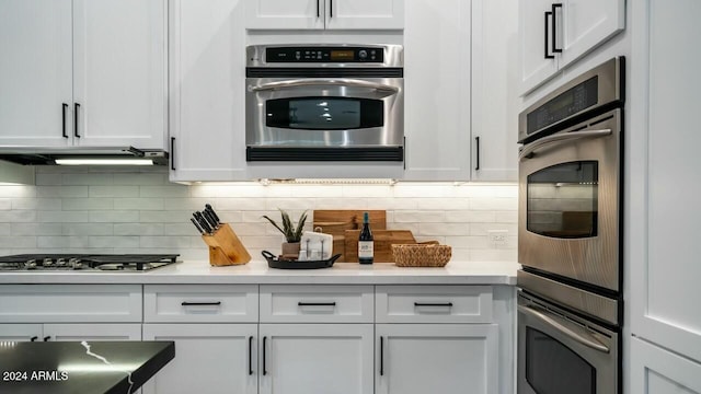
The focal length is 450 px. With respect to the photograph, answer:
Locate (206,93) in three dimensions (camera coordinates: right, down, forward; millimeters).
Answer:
(-710, -510, 2230)

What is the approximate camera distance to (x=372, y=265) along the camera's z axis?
7.52ft

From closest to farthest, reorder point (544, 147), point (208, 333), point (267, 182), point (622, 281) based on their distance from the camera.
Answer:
point (622, 281), point (544, 147), point (208, 333), point (267, 182)

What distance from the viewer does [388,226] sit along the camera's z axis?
8.34 feet

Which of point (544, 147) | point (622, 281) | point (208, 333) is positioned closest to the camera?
point (622, 281)

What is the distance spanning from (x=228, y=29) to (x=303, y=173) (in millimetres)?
809

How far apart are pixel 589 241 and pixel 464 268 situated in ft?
3.14

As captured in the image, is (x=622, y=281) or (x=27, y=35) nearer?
(x=622, y=281)

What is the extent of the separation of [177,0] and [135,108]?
1.88ft

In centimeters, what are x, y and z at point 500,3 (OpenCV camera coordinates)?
(74, -95, 223)

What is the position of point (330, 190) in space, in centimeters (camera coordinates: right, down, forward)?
(-11, -3, 255)

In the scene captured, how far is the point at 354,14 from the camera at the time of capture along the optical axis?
2.19m

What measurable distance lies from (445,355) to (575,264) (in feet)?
2.66

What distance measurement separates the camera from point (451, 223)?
2543 millimetres

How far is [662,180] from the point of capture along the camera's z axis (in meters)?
1.00

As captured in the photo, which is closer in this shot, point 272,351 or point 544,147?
point 544,147

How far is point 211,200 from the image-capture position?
2.54 m

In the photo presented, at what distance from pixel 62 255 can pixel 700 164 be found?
271 centimetres

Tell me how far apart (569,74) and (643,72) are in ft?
1.41

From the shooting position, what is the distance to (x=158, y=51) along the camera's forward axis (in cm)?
221

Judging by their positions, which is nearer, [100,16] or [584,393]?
[584,393]

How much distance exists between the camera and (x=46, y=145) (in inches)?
86.0

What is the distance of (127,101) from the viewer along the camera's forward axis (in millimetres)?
2211
